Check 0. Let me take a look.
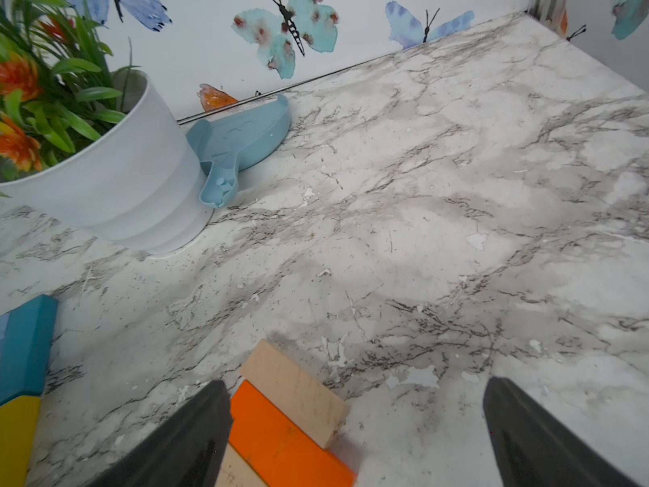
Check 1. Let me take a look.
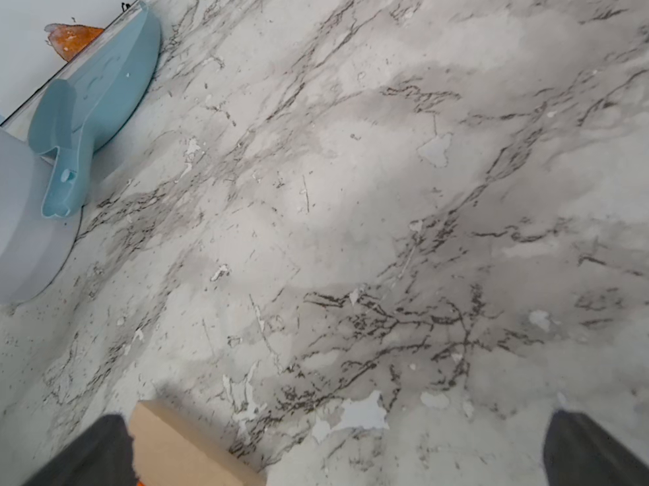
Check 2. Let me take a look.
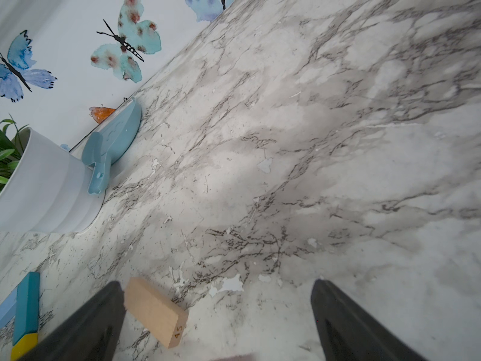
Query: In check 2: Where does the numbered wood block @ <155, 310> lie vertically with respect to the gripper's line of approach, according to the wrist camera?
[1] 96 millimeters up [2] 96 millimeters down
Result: [2]
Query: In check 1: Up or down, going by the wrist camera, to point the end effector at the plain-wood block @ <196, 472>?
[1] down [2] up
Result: [1]
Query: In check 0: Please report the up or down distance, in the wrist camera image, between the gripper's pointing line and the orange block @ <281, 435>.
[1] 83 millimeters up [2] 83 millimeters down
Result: [2]
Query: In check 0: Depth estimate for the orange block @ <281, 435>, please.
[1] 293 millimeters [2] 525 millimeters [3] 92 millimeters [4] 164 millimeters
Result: [4]
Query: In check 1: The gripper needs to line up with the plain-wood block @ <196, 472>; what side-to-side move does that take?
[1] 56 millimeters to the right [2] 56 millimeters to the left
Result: [2]
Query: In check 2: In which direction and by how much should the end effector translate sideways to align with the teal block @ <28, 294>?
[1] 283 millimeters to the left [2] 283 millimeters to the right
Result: [1]
